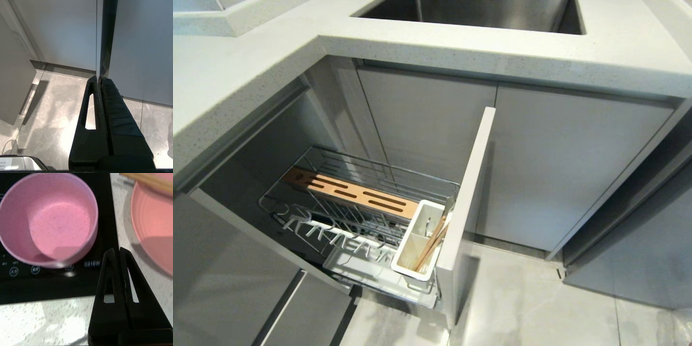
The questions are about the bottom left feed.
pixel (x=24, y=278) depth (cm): 22.3
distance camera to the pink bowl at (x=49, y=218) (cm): 24.0
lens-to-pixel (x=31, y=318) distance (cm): 20.9
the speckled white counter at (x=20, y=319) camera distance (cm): 21.1
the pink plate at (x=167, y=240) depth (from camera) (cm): 19.9
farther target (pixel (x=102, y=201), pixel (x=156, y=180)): pixel (x=102, y=201)
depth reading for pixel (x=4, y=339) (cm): 20.7
